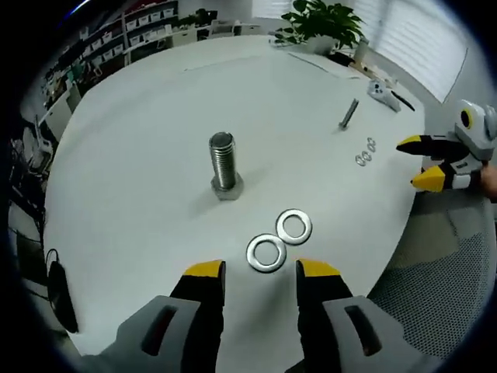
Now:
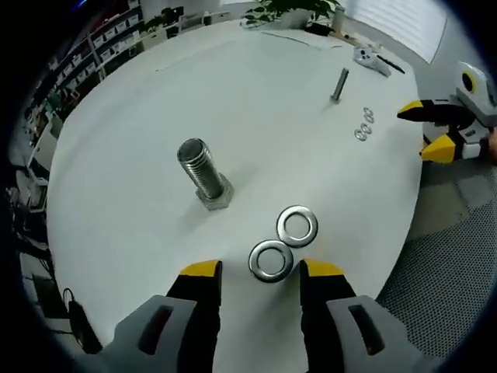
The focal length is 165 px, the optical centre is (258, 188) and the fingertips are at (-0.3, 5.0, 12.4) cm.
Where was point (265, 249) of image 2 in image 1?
[262, 241]
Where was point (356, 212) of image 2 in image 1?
[347, 225]
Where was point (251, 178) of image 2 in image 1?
[260, 180]
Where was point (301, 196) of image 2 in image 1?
[301, 202]
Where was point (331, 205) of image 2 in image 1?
[326, 217]
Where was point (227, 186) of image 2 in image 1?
[239, 181]
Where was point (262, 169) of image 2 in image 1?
[270, 174]
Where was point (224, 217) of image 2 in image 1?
[231, 208]
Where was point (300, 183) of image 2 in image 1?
[302, 192]
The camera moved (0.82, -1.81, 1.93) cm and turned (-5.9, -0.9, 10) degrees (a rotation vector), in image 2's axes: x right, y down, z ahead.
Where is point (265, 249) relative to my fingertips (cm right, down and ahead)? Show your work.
In image 1: (262, 241)
Lens distortion: small
With the camera's turn undone = (262, 241) rotated by (5.9, 0.9, -10) degrees = (272, 221)
Disparity in y = 221 - 249 = -28 px
Pixels from centre = 221 - 188 = 33 px
Depth = (focal length * move down - pixels from centre * move ahead) / disparity = (165 * (-1.81) - 33 * 1.93) / (-28) = (-298.65 - 63.69) / (-28) = -362.34 / (-28) = 12.9 cm
Right of the camera ~ 0.5 cm
Down from the camera ~ 5.0 cm
Offset = (right, down, depth) - fingertips = (0.5, 5.0, 12.9) - (-0.3, 5.0, 12.4) = (0.8, 0.0, 0.5) cm
Would closing now pinch that exact spot? maybe
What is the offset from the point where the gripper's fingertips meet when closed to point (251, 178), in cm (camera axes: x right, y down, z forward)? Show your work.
In image 1: (260, 180)
Lens distortion: small
With the camera's turn undone = (260, 180) rotated by (5.9, 0.9, -10) degrees = (260, 162)
Disparity in y = 162 - 178 = -16 px
Pixels from centre = 162 - 188 = -26 px
Depth = (focal length * move down - pixels from centre * move ahead) / disparity = (165 * (-1.81) - (-26) * 1.93) / (-16) = (-298.65 - (-50.18)) / (-16) = -248.47 / (-16) = 15.5 cm
Right of the camera = (x - centre x) * depth / focal length = (251 - 258) * 15.5 / 165 = -0.7 cm
Down from the camera = (y - centre y) * depth / focal length = (178 - 188) * 15.5 / 165 = -0.9 cm
Offset = (right, down, depth) - fingertips = (-0.7, -0.9, 15.5) - (-0.3, 5.0, 12.4) = (-0.4, -5.9, 3.1) cm
Would closing now pinch that exact spot? no
